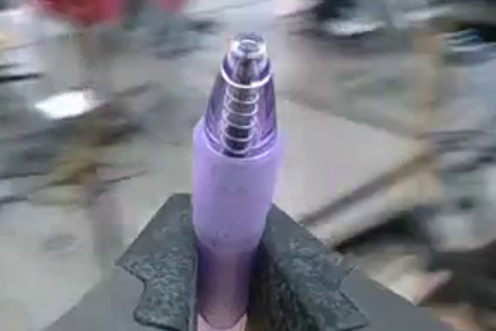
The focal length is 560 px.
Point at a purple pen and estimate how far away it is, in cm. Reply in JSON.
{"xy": [236, 140], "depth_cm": 7.7}
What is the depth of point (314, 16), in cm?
428.0
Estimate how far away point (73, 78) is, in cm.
371.0
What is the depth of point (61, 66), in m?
3.885
